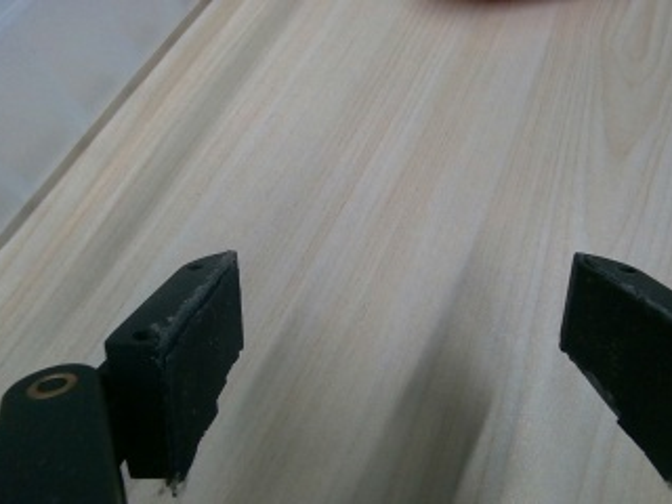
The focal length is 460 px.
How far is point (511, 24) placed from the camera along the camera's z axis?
0.180m

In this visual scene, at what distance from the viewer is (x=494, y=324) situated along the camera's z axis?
130mm

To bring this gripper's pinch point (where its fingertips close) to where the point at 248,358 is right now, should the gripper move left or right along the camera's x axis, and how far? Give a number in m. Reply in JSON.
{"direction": "left", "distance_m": 0.040}

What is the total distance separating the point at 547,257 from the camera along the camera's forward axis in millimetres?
139

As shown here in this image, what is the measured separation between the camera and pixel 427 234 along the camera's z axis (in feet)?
0.461

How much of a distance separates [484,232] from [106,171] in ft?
0.390

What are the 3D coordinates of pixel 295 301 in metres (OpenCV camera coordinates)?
(-0.011, 0.014, 0.130)

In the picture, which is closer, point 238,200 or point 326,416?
point 326,416

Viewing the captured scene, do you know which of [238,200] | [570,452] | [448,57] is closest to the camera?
[570,452]

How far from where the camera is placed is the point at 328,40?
0.171 meters

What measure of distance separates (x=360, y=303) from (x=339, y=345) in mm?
14

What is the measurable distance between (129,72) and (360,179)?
8.1cm

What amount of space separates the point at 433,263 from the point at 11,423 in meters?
0.106

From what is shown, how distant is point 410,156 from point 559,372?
81mm

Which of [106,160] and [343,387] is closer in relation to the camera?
[343,387]

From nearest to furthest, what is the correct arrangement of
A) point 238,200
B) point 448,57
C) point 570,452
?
1. point 570,452
2. point 238,200
3. point 448,57

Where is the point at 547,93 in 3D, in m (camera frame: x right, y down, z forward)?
(0.079, -0.060, 0.166)

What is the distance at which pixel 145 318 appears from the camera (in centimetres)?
7.1

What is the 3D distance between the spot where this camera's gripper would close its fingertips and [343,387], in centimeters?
3.3

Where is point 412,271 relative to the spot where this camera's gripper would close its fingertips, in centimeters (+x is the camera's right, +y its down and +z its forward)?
(0.6, -0.2, 2.2)

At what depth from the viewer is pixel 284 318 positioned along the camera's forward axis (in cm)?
12.8

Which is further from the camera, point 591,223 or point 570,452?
point 591,223

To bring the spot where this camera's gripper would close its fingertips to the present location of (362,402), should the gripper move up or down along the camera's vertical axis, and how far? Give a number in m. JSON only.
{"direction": "down", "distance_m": 0.032}

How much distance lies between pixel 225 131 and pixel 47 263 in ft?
0.213

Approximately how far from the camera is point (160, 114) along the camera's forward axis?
153mm

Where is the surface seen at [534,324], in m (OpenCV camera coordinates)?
(0.058, 0.021, 0.130)

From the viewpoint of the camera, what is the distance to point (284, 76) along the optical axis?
0.163 m
